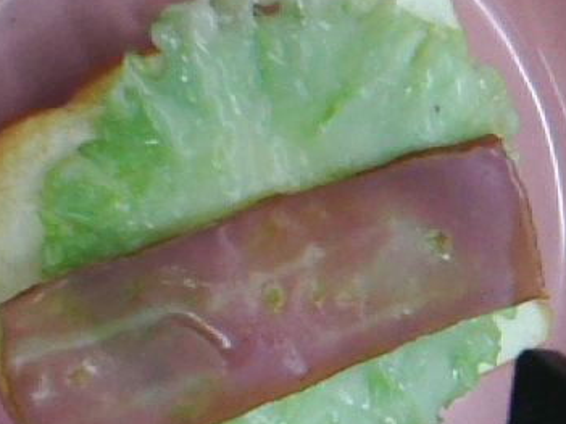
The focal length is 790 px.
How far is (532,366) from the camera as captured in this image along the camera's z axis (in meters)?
0.114

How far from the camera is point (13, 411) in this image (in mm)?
159

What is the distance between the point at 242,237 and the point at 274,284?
0.012 m

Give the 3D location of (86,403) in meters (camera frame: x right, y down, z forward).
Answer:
(-0.038, 0.037, 0.153)

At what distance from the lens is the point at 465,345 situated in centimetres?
19.6

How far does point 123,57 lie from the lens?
0.551ft

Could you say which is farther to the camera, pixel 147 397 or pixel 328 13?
pixel 328 13

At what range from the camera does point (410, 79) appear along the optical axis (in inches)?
7.30

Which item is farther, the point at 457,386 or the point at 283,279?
the point at 457,386

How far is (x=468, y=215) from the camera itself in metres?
0.181

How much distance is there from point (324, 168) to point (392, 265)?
26 mm

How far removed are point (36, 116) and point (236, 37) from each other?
0.047 meters

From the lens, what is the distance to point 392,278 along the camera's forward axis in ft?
0.569

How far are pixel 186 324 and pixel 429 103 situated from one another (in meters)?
0.077

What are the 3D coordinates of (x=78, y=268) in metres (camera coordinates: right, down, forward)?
(-0.041, 0.011, 0.159)

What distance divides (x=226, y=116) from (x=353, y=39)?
0.035m

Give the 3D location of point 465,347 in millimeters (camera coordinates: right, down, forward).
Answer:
(43, 32, 196)

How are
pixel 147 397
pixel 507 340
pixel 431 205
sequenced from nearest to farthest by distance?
pixel 147 397 → pixel 431 205 → pixel 507 340

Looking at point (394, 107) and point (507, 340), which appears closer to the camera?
point (394, 107)

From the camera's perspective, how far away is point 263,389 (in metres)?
0.165

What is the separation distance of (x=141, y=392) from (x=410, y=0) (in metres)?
0.108

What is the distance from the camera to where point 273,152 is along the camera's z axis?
17.7 centimetres

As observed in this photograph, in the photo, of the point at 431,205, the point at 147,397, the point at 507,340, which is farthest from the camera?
the point at 507,340
